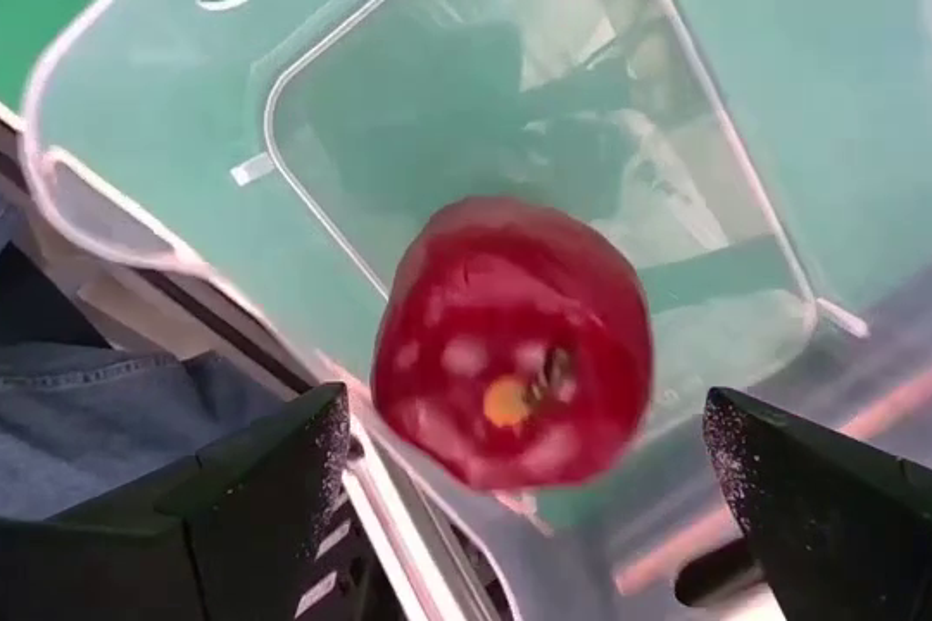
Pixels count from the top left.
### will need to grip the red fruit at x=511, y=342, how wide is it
Approximately 5.7 centimeters.

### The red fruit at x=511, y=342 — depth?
Approximately 10.6 centimeters.

